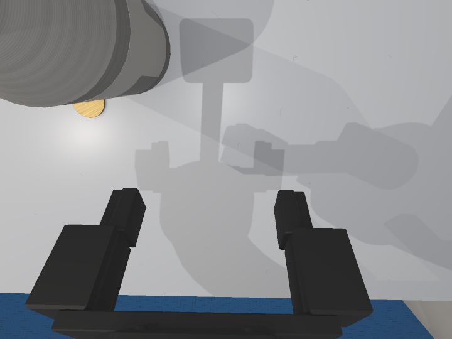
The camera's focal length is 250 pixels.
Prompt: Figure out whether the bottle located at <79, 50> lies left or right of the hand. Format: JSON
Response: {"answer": "left"}

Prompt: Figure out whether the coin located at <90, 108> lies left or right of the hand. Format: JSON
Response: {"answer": "left"}

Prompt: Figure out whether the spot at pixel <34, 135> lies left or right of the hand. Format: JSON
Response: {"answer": "left"}

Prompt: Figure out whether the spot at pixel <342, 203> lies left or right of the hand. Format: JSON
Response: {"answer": "right"}

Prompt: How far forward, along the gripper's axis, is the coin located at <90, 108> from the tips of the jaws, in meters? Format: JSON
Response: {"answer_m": 0.084}

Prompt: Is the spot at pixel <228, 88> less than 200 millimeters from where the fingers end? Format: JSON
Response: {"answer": true}

